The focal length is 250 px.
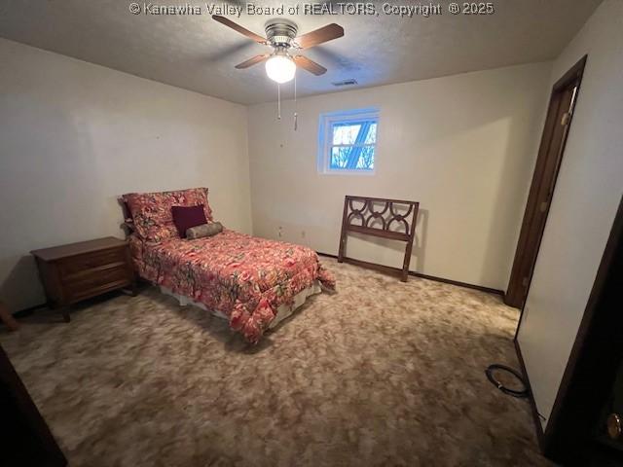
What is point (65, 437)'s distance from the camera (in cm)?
131

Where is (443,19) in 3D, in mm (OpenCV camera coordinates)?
(887, -1436, 1686)

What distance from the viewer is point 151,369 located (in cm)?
175

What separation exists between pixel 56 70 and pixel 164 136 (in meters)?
1.07

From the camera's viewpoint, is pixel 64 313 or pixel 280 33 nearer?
pixel 280 33

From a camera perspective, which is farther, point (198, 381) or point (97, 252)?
point (97, 252)

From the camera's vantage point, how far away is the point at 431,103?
289 cm

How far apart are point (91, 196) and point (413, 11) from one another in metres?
3.36

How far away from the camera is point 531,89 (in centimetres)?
242

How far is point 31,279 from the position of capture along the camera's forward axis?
7.79 ft

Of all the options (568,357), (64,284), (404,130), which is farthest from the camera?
(404,130)

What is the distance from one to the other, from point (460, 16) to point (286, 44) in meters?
1.18

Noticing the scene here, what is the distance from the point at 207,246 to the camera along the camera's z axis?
8.84 ft

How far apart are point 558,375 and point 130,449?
2212 mm

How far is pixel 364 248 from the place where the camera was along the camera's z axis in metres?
3.67

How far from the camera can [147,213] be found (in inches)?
113

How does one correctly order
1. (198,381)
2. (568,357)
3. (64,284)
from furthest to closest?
1. (64,284)
2. (198,381)
3. (568,357)

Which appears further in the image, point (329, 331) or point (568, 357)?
point (329, 331)

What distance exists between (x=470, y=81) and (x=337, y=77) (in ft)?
4.63

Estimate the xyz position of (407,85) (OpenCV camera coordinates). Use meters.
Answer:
(1.14, -1.76, 2.97)

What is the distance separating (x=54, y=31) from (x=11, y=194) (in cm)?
141

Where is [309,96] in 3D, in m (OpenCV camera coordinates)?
(-0.04, -1.99, 3.65)

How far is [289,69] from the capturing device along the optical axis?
1.81m
